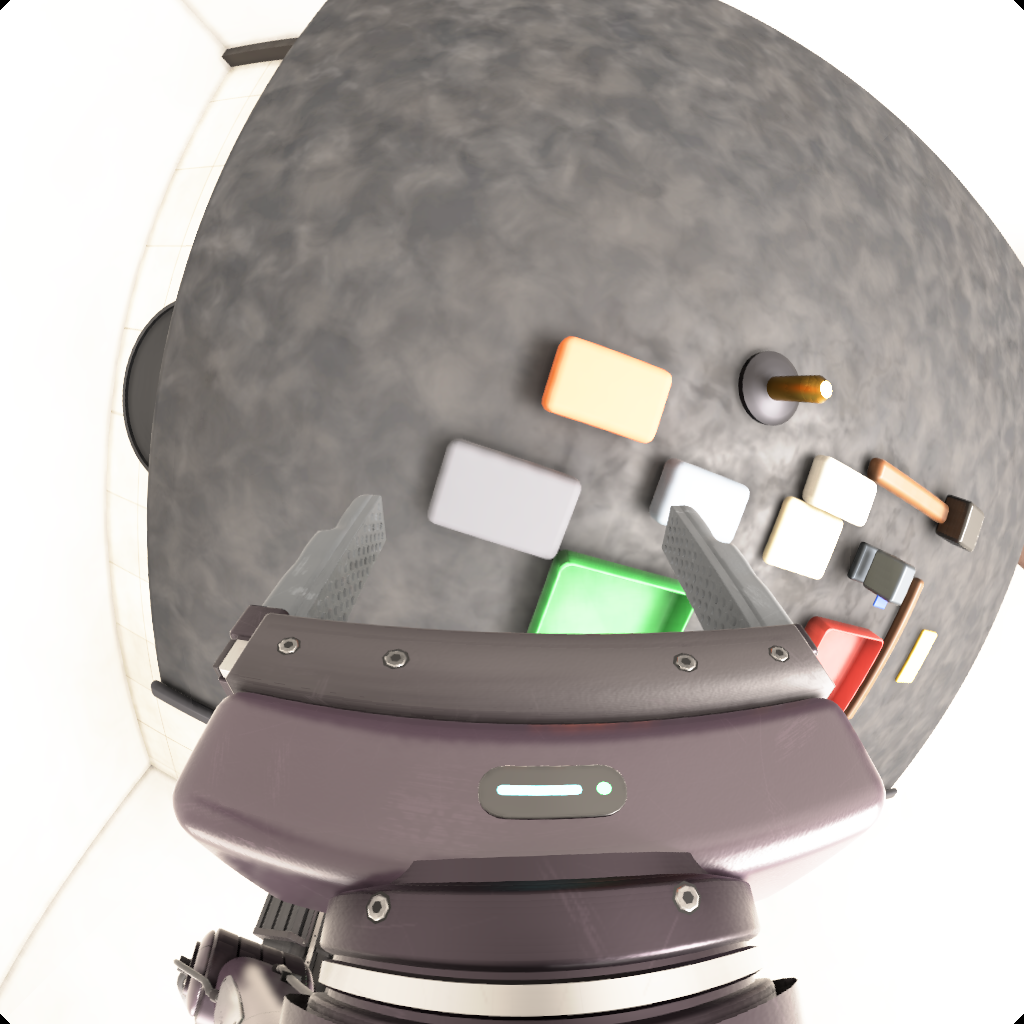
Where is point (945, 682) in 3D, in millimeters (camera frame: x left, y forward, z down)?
(-792, 458, 312)

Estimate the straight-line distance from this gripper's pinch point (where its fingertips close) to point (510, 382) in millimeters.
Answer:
201

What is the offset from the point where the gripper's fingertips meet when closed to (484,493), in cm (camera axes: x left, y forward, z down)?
(2.7, 16.5, -1.8)

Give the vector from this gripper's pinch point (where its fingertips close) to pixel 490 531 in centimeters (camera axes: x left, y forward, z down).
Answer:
(2.2, 17.3, 1.1)

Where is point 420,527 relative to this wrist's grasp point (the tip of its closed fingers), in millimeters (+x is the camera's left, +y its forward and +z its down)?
(83, 198, 9)

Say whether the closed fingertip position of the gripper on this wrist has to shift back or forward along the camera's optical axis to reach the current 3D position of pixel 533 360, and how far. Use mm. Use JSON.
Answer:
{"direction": "forward", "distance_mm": 165}

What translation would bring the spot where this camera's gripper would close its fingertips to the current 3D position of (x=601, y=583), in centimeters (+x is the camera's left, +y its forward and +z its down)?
(-7.4, 21.1, 5.9)

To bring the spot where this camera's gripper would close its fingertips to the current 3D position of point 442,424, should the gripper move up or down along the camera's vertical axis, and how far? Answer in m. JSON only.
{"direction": "up", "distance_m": 0.075}

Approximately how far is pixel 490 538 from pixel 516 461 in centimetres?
6.4

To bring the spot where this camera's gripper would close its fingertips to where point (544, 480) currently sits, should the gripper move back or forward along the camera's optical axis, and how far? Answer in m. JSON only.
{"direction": "forward", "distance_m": 0.164}

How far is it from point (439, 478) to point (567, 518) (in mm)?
104

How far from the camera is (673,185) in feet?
0.943

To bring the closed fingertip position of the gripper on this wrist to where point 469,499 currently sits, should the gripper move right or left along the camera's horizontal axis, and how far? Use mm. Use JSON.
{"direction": "left", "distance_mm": 38}

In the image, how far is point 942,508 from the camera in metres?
0.345

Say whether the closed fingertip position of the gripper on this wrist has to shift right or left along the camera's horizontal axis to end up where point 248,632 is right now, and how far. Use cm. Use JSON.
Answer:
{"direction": "left", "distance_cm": 6.5}

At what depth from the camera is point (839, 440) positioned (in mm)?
348

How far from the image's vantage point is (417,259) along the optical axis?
30.5 cm

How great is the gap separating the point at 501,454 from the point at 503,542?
0.069 meters

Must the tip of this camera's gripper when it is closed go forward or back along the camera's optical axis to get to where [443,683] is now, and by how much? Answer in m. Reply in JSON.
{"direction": "back", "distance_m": 0.099}

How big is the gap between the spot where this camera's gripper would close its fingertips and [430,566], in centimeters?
22.5
